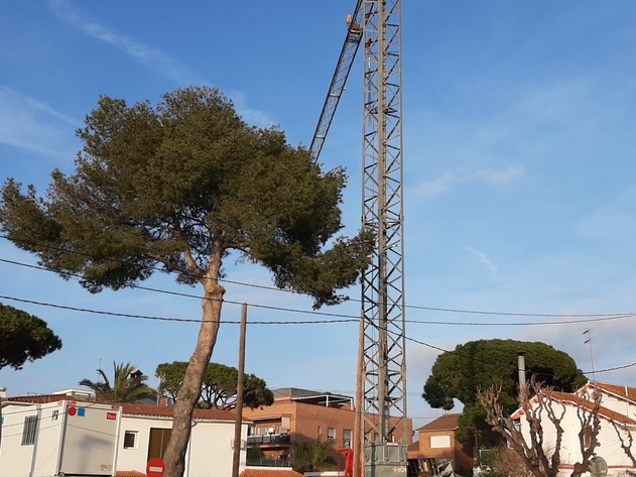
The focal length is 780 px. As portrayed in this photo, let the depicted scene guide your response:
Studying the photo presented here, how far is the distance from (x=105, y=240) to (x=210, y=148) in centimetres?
449

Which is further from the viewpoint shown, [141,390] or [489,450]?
[141,390]

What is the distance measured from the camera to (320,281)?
85.7ft

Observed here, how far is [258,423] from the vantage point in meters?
67.3

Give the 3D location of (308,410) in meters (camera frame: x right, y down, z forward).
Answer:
(-0.76, 14.56, 65.86)

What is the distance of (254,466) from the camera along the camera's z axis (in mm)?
51046

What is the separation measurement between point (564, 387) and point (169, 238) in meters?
44.0

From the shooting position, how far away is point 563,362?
201ft

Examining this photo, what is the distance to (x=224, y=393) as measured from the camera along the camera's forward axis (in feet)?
213

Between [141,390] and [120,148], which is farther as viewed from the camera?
[141,390]

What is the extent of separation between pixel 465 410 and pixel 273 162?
128 ft

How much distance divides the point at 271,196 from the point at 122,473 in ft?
67.4

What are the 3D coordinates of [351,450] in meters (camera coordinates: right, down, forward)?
(1.27, 8.07, 29.66)

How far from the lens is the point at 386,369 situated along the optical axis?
29355 mm

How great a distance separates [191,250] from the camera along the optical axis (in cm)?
2750

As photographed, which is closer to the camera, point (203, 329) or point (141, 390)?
point (203, 329)

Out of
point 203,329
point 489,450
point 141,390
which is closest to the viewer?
point 203,329

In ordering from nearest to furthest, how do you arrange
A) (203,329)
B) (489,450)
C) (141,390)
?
(203,329)
(489,450)
(141,390)

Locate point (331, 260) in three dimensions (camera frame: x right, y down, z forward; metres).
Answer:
(0.45, 0.76, 26.74)

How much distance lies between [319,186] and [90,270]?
8.07 m

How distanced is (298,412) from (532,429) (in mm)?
47636

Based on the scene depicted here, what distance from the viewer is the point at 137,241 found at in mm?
25424

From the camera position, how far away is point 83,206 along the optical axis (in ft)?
88.5
